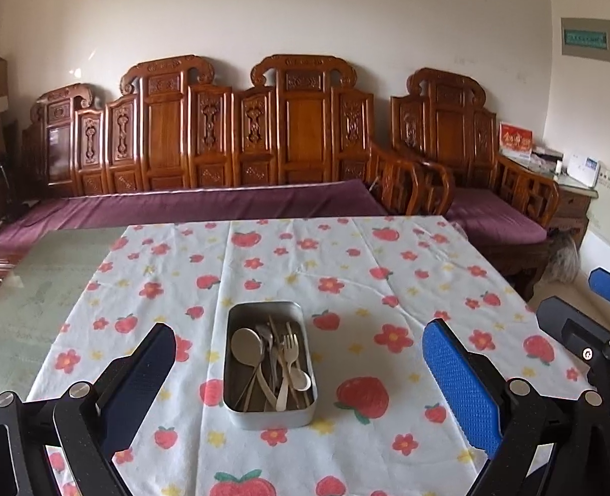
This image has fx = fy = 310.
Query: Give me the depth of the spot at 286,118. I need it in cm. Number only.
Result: 140.0
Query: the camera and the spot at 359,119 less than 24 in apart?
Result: no
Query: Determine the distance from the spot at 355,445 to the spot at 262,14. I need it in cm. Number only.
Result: 167.3
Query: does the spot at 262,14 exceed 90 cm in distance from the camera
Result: yes
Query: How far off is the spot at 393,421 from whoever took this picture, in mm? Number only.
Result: 376
